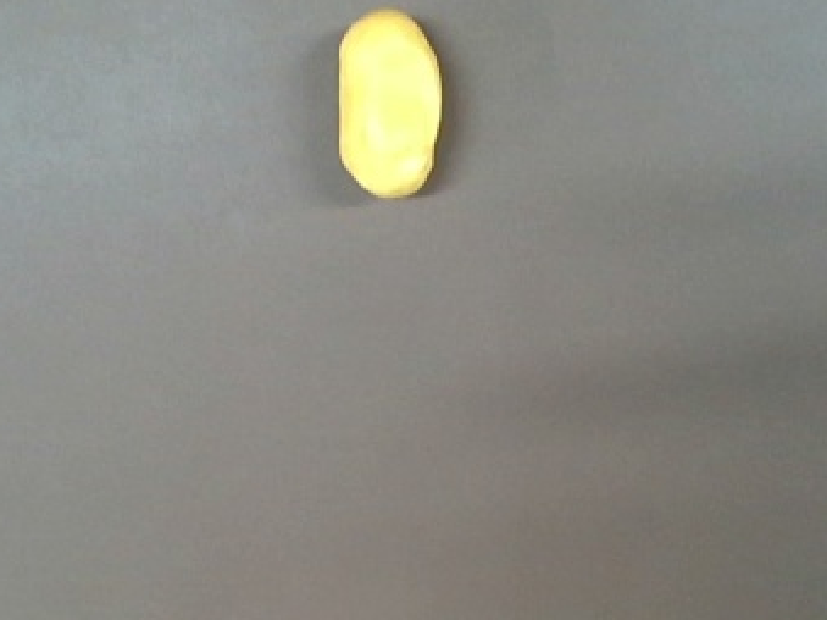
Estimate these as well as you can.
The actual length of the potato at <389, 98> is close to 8.9 cm.
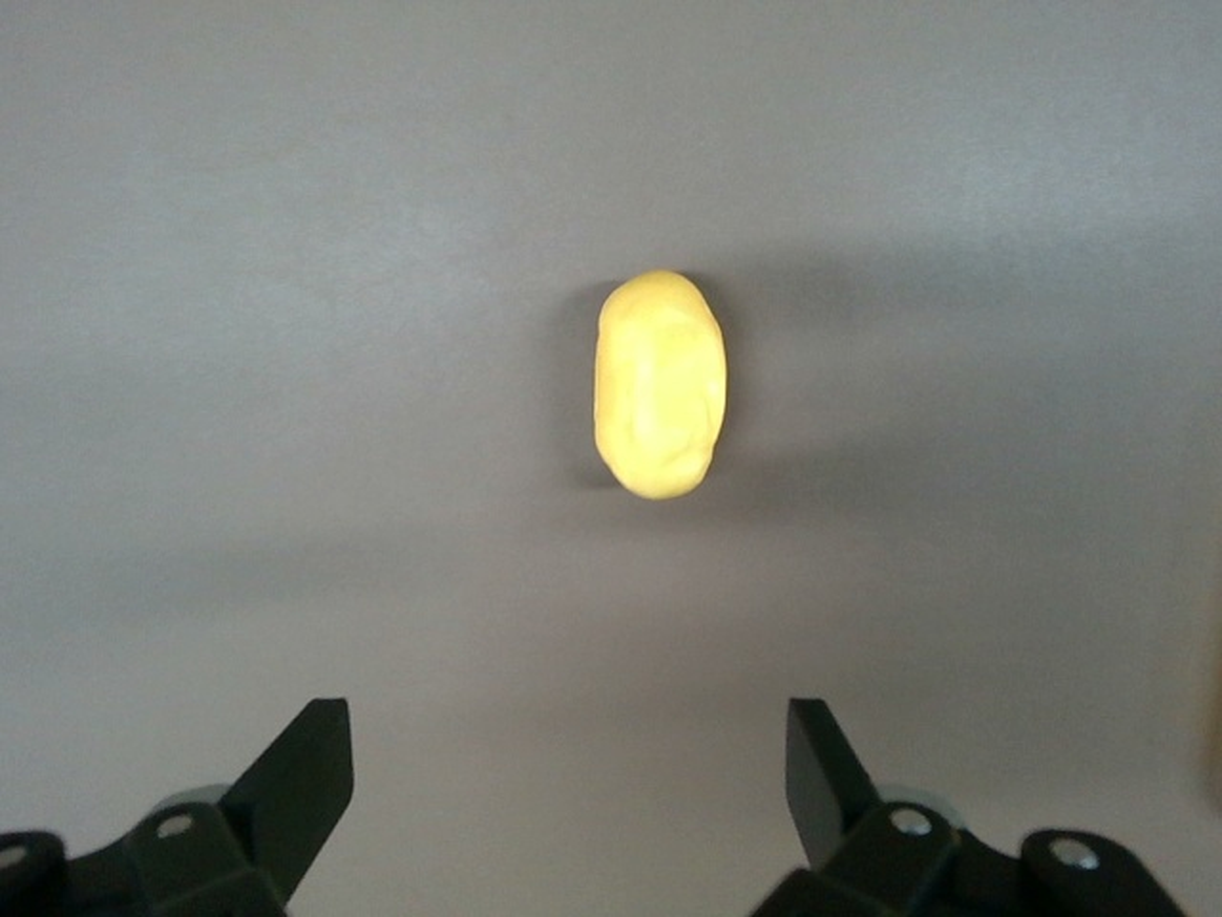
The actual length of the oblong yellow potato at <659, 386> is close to 8.4 cm.
